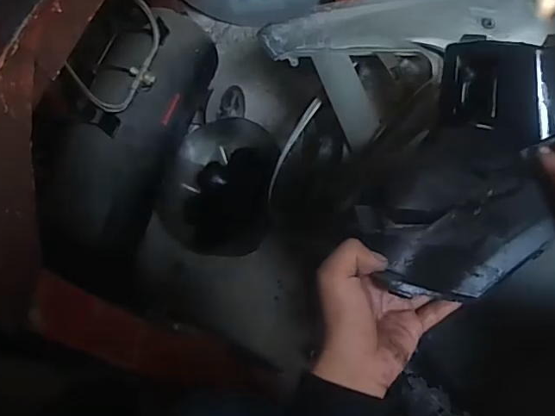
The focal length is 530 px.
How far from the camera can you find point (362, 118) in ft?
2.445

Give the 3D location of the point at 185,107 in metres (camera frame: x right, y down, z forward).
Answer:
(-0.173, -0.176, 0.954)

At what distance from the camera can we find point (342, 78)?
75.9cm

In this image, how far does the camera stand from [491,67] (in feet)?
1.535

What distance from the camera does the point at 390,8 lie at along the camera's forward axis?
77.6cm

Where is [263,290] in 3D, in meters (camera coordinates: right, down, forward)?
(-0.027, 0.141, 0.922)

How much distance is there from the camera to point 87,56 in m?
0.838

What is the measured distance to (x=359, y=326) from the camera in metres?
0.346

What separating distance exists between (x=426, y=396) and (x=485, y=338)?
203mm

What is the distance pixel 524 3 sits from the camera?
2.565 ft

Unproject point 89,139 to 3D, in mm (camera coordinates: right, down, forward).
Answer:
(-324, -106, 854)

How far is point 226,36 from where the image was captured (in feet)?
4.007

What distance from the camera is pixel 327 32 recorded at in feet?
2.563

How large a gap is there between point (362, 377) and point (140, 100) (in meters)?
0.676
